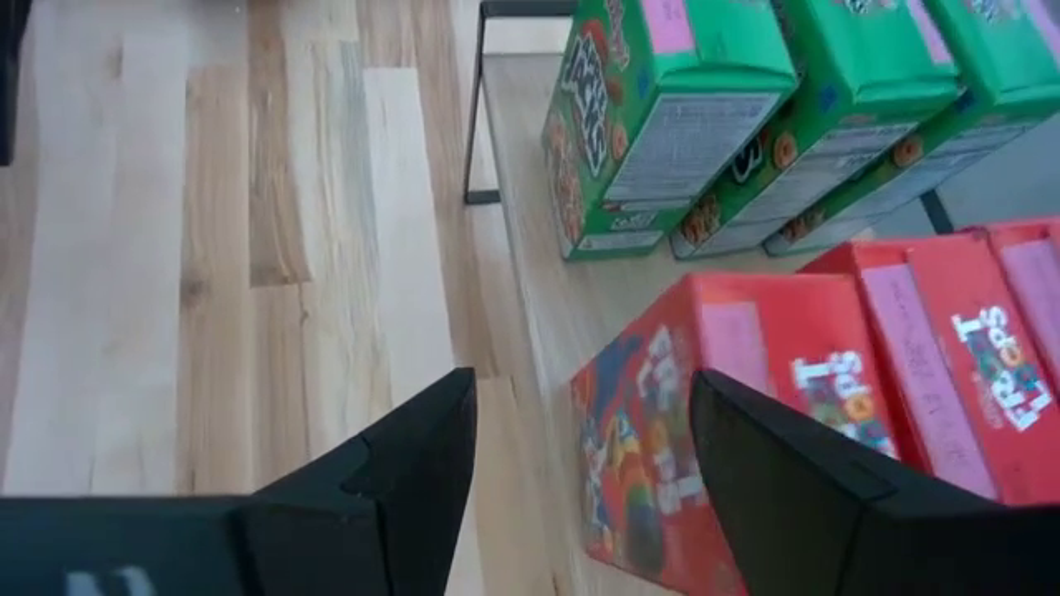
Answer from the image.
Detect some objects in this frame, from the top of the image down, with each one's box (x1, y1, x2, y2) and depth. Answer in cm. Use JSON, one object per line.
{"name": "green cereal box", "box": [542, 0, 797, 260], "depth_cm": 14.7}
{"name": "green cereal box", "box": [671, 0, 959, 258], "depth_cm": 15.2}
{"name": "green cereal box", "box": [765, 0, 1060, 255], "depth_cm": 16.3}
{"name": "red cereal box", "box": [805, 233, 1060, 505], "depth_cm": 11.9}
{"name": "red cereal box", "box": [571, 273, 896, 596], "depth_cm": 11.6}

